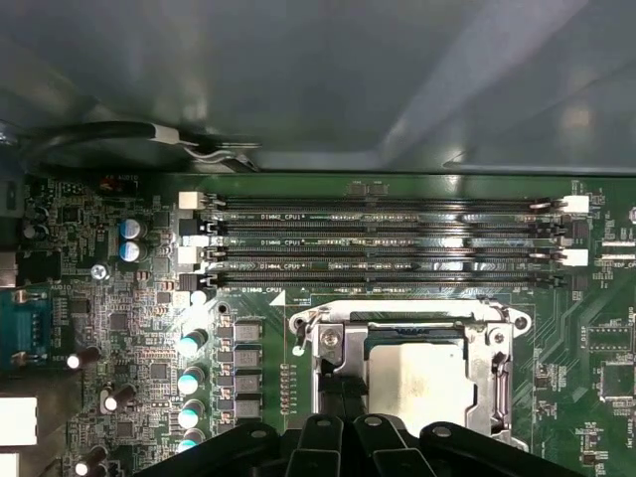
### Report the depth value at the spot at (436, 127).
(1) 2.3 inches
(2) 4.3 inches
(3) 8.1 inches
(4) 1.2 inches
(2) 4.3 inches

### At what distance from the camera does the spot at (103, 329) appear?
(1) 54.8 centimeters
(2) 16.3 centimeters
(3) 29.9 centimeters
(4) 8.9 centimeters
(2) 16.3 centimeters

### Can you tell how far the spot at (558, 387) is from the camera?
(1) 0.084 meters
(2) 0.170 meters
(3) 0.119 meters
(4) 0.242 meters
(2) 0.170 meters

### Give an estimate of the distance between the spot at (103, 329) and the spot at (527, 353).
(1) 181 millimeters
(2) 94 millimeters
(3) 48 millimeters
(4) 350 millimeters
(1) 181 millimeters

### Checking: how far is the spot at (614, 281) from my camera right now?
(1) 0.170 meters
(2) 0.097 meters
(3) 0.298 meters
(1) 0.170 meters

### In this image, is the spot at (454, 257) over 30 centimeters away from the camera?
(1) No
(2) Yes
(1) No

